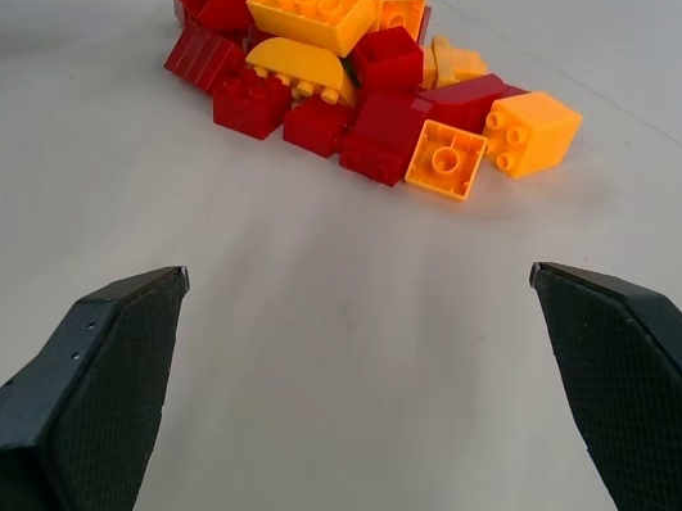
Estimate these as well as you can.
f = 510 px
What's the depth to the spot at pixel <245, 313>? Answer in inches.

7.3

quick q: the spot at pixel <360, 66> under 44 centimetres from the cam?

Yep.

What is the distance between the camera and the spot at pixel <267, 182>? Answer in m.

0.241

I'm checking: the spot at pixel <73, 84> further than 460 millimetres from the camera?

Nope.

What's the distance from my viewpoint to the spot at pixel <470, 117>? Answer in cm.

26.2

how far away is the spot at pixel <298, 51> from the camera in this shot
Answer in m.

0.264

